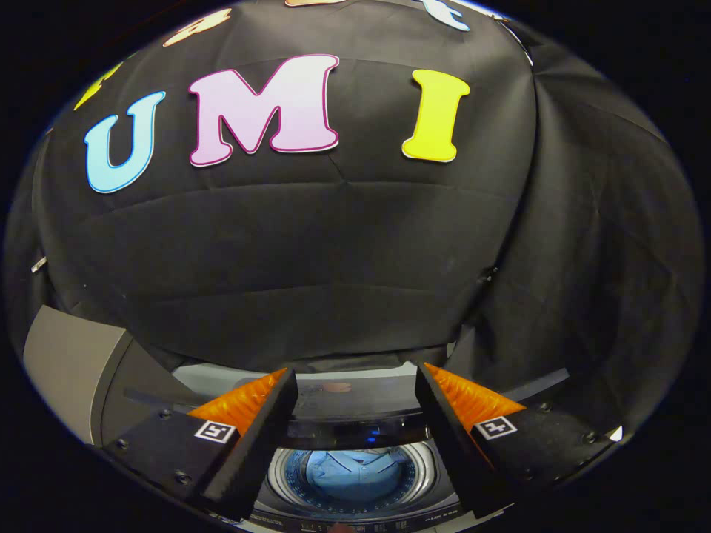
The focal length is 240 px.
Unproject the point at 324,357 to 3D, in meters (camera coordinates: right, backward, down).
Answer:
(-0.134, -0.977, 0.452)

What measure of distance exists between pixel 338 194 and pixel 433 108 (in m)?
0.350

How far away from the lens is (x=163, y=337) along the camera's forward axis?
28.75 inches

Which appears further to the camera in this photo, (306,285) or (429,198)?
(306,285)

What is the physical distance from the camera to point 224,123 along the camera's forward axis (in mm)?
397

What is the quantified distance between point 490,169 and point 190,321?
1.109m

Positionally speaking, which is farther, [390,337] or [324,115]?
[390,337]

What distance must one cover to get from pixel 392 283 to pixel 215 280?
53.2cm

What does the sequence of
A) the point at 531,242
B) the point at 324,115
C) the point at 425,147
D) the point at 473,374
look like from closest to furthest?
the point at 324,115 → the point at 425,147 → the point at 531,242 → the point at 473,374

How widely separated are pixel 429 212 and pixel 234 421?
0.643m

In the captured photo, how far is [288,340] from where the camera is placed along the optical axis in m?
0.825

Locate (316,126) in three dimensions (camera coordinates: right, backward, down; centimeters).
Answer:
(-8.5, -44.8, -35.5)

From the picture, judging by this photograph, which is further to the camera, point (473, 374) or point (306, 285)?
point (473, 374)

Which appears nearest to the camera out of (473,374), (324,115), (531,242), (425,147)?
(324,115)

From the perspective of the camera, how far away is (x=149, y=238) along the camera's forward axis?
0.505 meters

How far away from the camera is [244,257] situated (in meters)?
0.607

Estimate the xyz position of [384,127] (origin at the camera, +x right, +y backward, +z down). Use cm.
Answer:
(6.6, -46.8, -36.6)

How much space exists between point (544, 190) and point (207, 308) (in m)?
1.110

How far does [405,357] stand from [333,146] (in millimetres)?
1010

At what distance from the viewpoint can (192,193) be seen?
0.477 metres

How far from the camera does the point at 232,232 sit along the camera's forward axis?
56.1 cm

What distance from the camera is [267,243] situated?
598 millimetres

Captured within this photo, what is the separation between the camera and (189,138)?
1.276 feet
